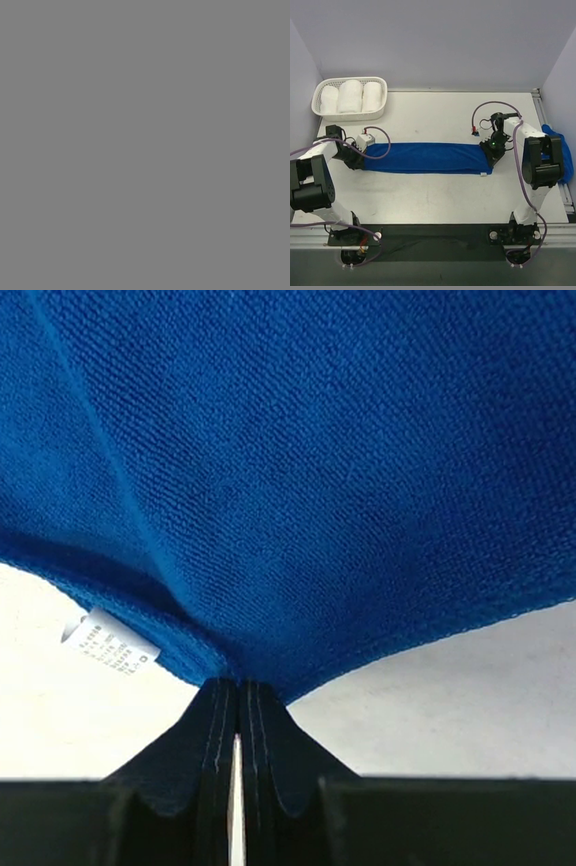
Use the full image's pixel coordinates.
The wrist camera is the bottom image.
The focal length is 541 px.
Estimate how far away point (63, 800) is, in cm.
3.2
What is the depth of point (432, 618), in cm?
12.8
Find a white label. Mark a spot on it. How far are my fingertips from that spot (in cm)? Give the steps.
Where the fingertips would meet: pixel (229, 684), depth ≈ 14.9 cm
White label: pixel (112, 649), depth ≈ 16.7 cm
Ahead = object depth - fingertip depth = 16.7 - 14.9 = 1.8 cm
Right of the fingertips ≈ -3.6 cm
Down from the fingertips ≈ -0.9 cm
Straight-line distance = √(ahead² + right² + down²) = √(1.8² + (-3.6)² + (-0.9)²) = 4.1 cm
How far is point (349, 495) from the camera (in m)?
0.115
